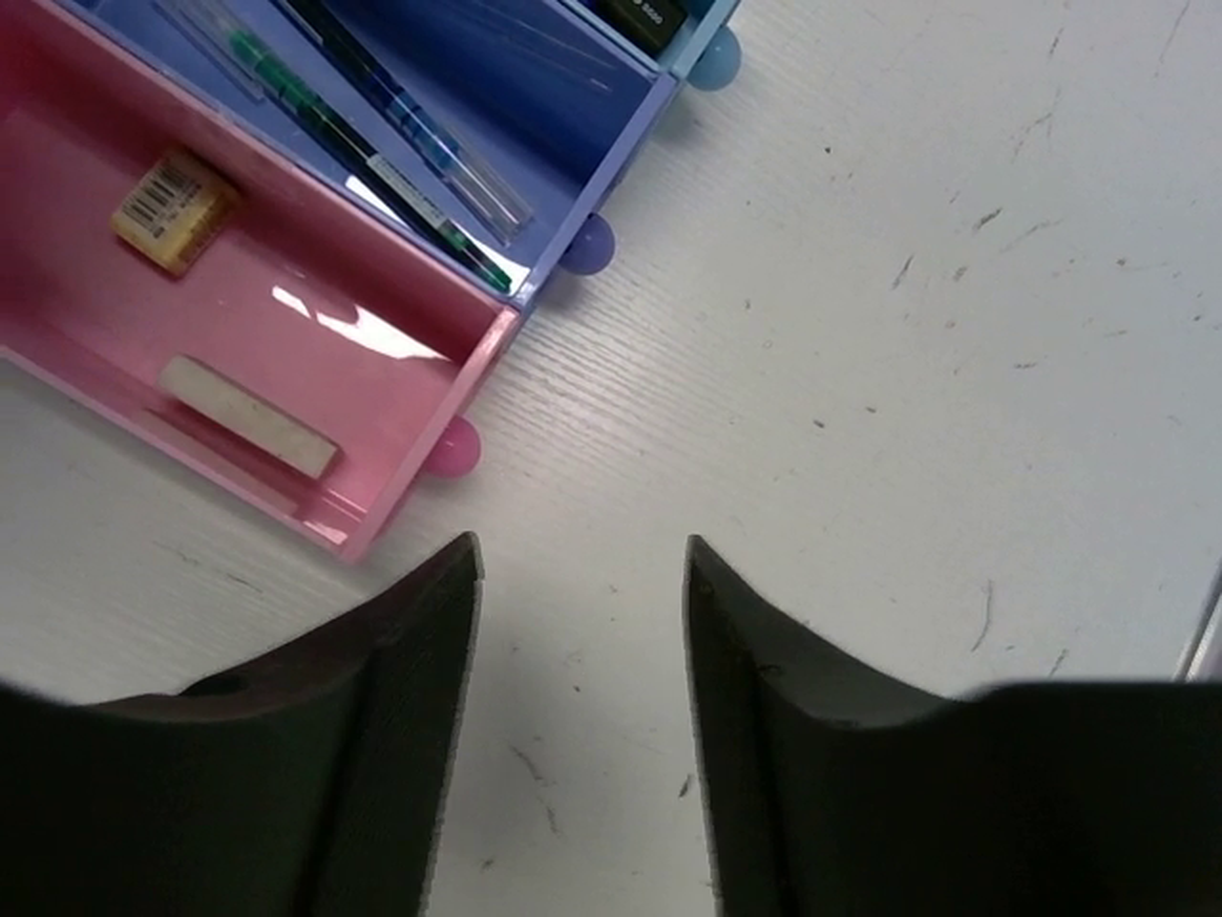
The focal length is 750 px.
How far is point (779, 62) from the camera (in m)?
0.278
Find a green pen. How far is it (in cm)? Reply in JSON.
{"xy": [252, 62], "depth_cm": 23.2}
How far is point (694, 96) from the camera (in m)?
0.272
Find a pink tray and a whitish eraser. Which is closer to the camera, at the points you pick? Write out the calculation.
Pink tray: pixel (308, 304), depth ~ 24.3 cm
Whitish eraser: pixel (188, 381), depth ~ 21.8 cm
Depths: 21.8 < 24.3
Closer: whitish eraser
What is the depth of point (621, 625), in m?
0.266
